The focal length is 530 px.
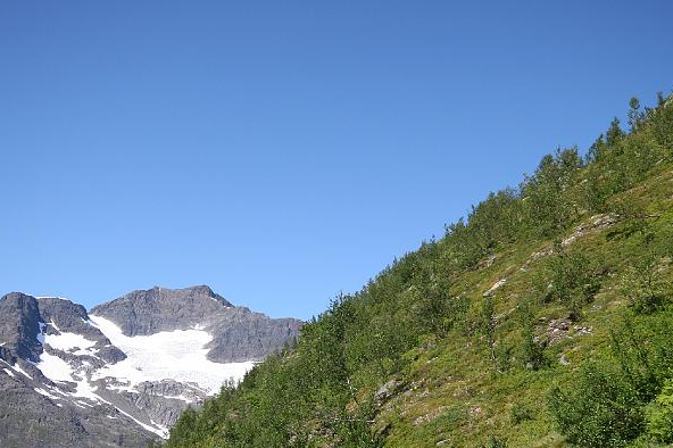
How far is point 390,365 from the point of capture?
134ft

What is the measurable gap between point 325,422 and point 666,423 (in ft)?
86.2

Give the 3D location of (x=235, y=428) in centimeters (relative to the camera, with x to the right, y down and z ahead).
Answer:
(-929, 1910, 4752)

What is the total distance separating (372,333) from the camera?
4860cm

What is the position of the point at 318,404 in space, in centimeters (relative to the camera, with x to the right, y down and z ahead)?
(-133, 1455, 4098)

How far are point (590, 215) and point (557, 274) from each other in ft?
51.6

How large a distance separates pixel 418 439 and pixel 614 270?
1628cm

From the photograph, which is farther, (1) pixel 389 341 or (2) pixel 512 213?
(2) pixel 512 213

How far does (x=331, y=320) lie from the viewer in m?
54.5

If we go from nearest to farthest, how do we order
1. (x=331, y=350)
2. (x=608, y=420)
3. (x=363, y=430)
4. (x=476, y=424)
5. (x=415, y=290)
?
1. (x=608, y=420)
2. (x=476, y=424)
3. (x=363, y=430)
4. (x=331, y=350)
5. (x=415, y=290)

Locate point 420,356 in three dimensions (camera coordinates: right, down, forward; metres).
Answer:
(6.66, 10.48, 40.27)

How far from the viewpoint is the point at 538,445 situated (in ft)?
66.0

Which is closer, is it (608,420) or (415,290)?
(608,420)

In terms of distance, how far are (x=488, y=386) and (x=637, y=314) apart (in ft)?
28.7

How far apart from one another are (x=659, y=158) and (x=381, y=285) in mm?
32170

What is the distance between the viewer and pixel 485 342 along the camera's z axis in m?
34.4

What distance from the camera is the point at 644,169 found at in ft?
155

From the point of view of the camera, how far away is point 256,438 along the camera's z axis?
135ft

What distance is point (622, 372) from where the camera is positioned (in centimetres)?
1947

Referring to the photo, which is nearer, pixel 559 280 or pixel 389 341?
pixel 559 280

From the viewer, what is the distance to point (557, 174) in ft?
197

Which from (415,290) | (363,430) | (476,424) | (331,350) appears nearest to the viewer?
(476,424)

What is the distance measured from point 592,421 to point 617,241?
22.3 m
